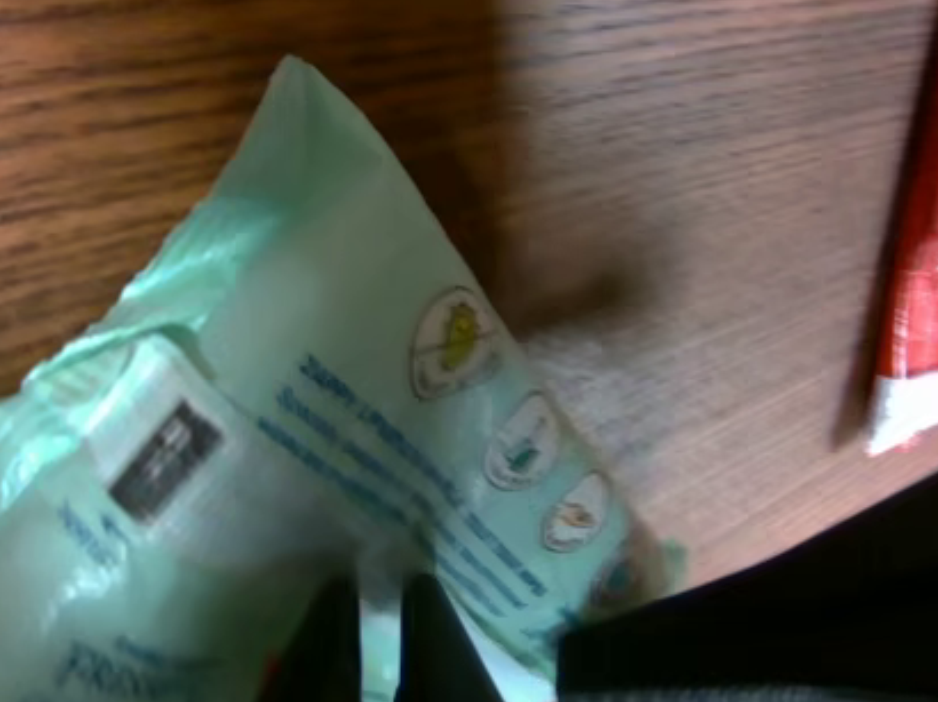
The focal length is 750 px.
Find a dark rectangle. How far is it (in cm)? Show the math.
Position in the image: (186, 435)
Endpoints: (124, 509), (202, 419)
Apparent span = √((202 - 124)² + (509 - 419)²) = 119 px
Physical span ≈ 1.2 cm
Distance from the camera = focal length × physical span / apparent span = 750 × 1.2 / 119 = 7.6 cm
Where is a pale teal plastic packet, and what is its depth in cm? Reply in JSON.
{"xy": [293, 431], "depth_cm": 7.7}
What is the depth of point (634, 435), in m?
0.152
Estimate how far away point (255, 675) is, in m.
0.088
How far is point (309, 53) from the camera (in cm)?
8.8
